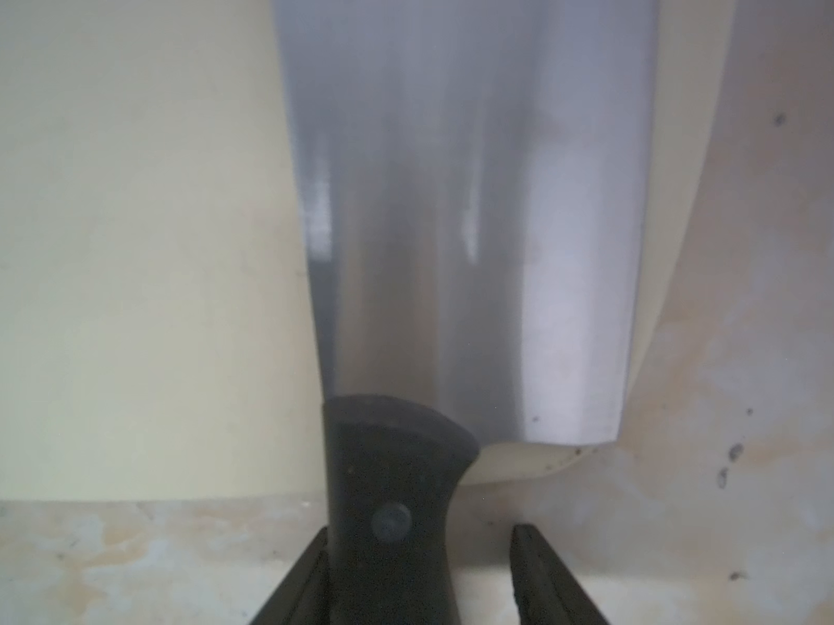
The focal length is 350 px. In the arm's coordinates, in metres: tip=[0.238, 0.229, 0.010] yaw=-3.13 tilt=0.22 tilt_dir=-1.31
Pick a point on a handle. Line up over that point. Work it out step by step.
Handle: at (391, 514)
Going straight down, the gripper lands at: (429, 521)
Gap right in the image ≈ -0.007 m
Gap up in the image ≈ 0.018 m
Image right, in the arm's axes = (cos(yaw), sin(yaw)) = (cos(-3.13), sin(-3.13)) = (-1.000, -0.012)
Image up, in the arm's axes = (-sin(yaw), cos(yaw)) = (0.012, -1.000)
Move = gap right · image right + gap up · image up = -0.007 · (-1.000, -0.012) + 0.018 · (0.012, -1.000) = (0.007, -0.018) m
New position = tip + move = (0.238, 0.229) + (0.007, -0.018) = (0.245, 0.211) m
Distance to move = √(0.007² + (-0.018)²) = 0.019 m
Lined up to begin with (within 0.02 m)? 0.019 < 0.02, so yes
